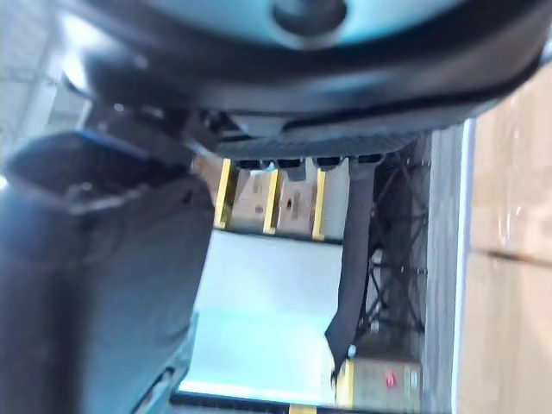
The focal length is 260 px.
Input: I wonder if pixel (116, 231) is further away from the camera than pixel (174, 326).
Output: Nope
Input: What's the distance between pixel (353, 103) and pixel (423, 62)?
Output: 14mm
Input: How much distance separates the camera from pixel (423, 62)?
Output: 48mm
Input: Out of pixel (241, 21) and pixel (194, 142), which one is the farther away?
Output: Pixel (194, 142)
